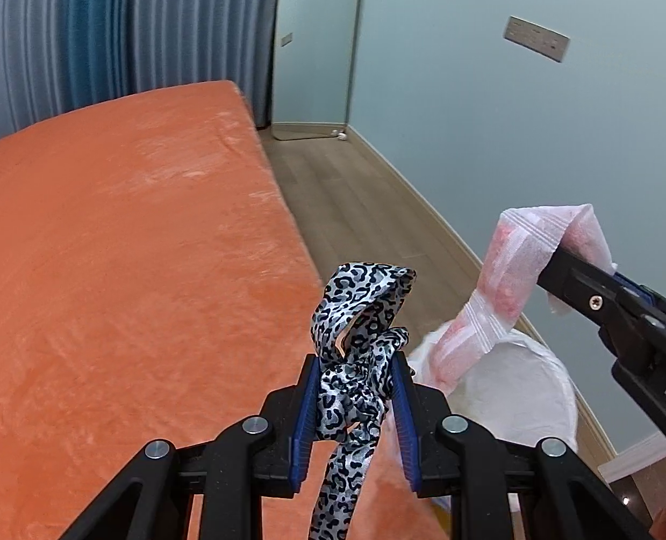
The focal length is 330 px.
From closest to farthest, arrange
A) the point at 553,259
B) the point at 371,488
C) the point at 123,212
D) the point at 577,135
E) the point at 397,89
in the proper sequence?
the point at 553,259 < the point at 371,488 < the point at 123,212 < the point at 577,135 < the point at 397,89

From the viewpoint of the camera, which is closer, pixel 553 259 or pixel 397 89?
pixel 553 259

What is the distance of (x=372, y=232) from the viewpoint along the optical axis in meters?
1.368

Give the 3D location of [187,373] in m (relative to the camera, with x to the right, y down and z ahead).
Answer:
(-0.174, 0.121, 0.351)

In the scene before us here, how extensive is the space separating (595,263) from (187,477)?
157 mm

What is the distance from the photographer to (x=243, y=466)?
0.062m

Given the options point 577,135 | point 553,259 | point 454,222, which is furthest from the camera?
point 454,222

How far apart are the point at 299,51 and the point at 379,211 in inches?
44.17

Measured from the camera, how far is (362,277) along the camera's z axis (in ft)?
0.408

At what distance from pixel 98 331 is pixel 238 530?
44.8cm

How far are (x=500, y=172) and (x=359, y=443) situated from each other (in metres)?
1.164

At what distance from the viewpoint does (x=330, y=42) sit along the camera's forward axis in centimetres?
165.8

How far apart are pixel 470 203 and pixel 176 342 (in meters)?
1.166

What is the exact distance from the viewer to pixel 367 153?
1.836 m

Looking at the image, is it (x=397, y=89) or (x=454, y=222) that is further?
(x=397, y=89)

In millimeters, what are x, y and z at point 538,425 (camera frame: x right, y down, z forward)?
(298, 228, 375)

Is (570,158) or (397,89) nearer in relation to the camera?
(570,158)

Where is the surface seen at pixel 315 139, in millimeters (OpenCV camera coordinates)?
(-118, -818, 1958)

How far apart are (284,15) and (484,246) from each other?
1633 mm

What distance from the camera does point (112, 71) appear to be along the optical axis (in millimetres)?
1229

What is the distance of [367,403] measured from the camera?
10.4cm

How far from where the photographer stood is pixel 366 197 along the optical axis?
5.073 feet

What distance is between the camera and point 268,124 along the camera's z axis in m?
1.912
